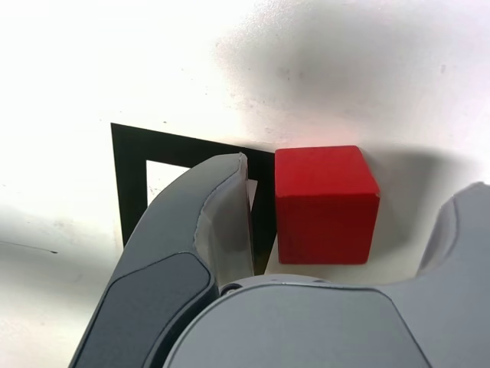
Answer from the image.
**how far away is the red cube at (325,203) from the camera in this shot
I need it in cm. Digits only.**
11.0

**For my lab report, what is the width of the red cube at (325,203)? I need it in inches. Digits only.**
1.5

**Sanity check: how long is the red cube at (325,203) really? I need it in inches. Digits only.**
2.1

